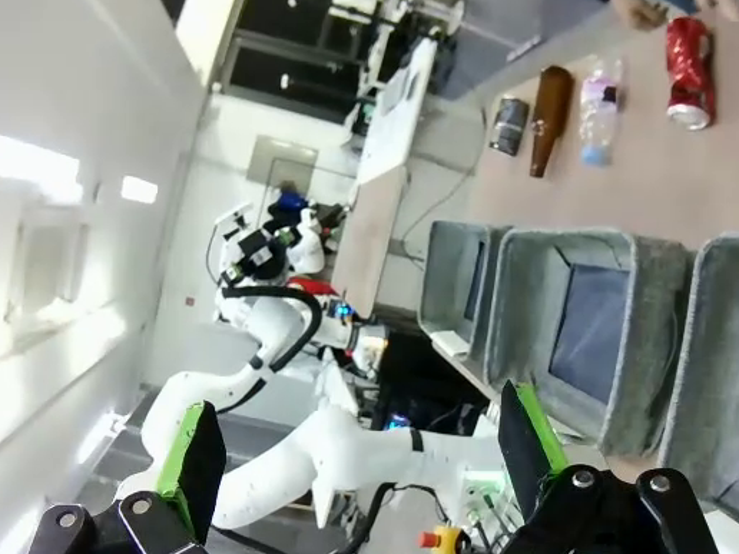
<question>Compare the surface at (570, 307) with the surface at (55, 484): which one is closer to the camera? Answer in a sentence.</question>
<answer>The surface at (570, 307) is nearer the lens.</answer>
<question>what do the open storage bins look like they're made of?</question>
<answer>grey fabric, like felt</answer>
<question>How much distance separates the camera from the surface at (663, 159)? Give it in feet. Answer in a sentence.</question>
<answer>That's 1.8 feet.</answer>
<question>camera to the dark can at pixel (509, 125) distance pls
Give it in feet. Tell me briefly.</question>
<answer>3.2 feet from the camera.</answer>
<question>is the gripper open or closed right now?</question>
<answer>open</answer>
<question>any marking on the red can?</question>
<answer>white lettering or graphics</answer>
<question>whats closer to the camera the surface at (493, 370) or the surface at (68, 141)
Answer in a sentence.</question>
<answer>The closer one is the surface at (493, 370).</answer>
